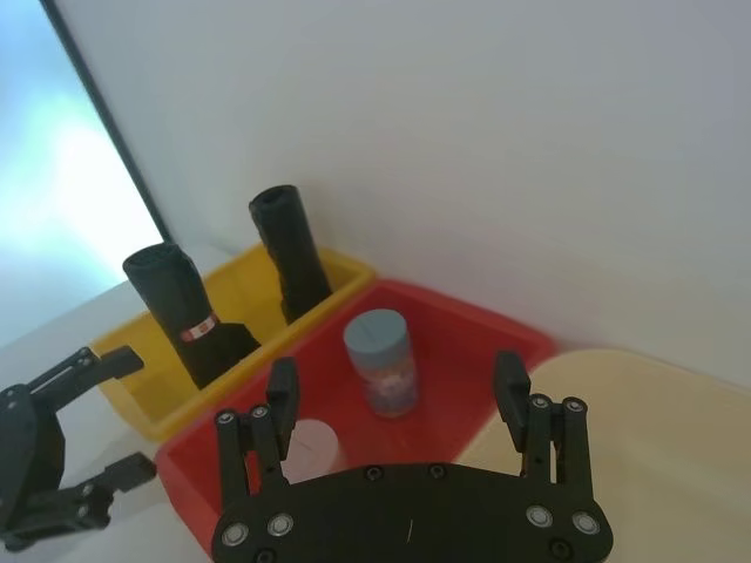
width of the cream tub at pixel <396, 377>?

~1.8 inches

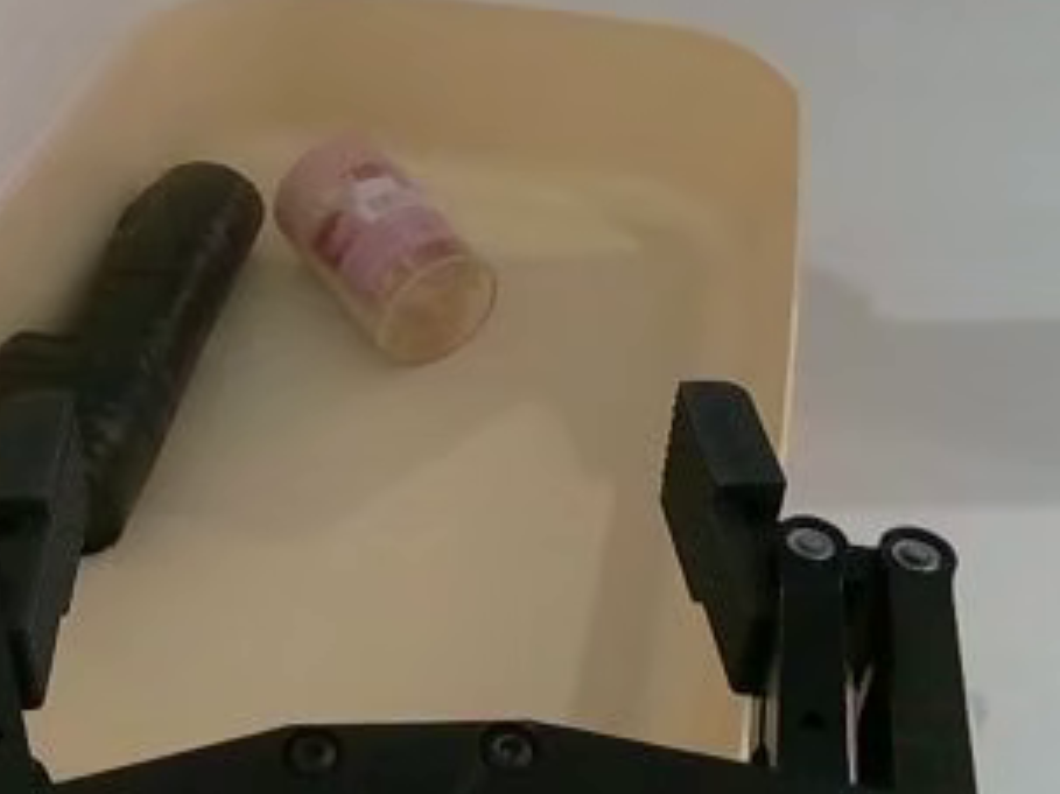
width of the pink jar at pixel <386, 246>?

~1.9 inches

